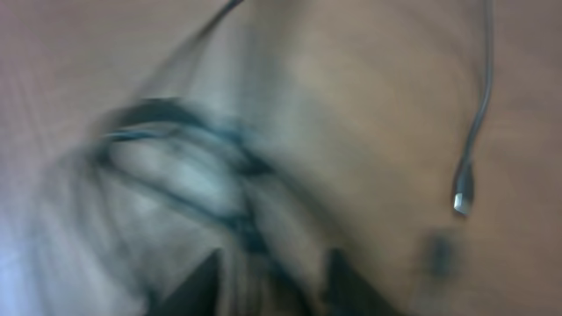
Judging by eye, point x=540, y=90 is 174 millimeters from the camera.
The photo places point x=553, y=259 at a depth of 124 millimeters.
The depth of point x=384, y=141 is 151 millimeters.
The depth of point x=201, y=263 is 118 millimeters.
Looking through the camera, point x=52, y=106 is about 154 millimeters away.
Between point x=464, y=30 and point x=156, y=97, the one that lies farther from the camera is point x=464, y=30.
